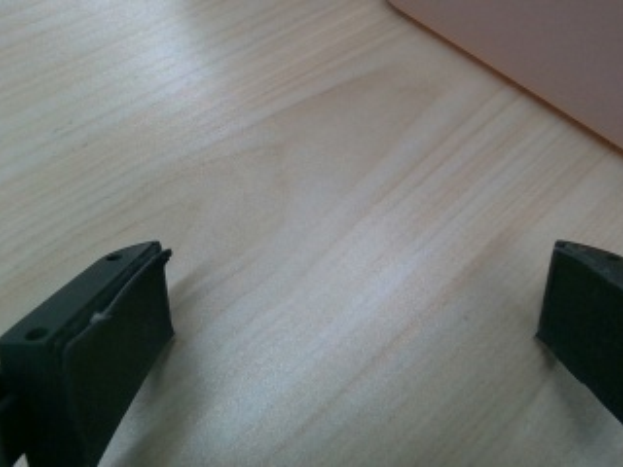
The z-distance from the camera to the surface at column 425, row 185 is 4.7 inches.
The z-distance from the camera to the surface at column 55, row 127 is 5.0 inches.
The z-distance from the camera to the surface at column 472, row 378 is 3.7 inches.
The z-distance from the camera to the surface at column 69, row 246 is 4.3 inches.
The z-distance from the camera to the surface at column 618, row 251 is 4.3 inches.
